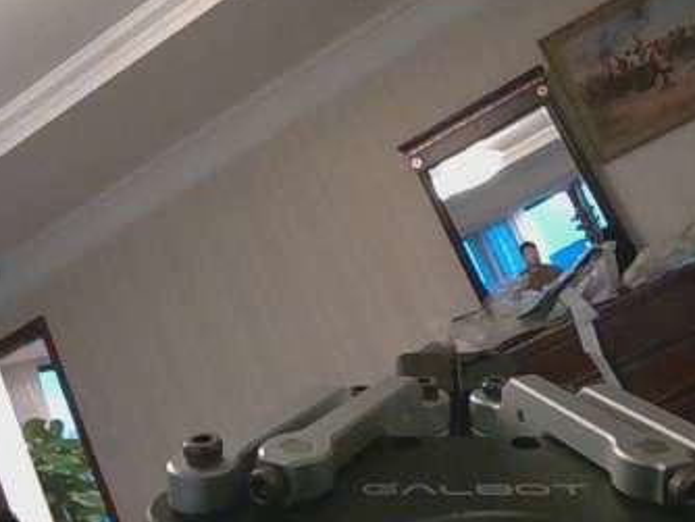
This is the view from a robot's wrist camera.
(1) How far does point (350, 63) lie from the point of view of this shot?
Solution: Point (350, 63) sits about 3.86 metres away.
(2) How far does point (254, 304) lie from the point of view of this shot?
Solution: Point (254, 304) sits about 4.18 metres away.
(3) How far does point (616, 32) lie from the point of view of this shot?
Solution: Point (616, 32) sits about 3.33 metres away.
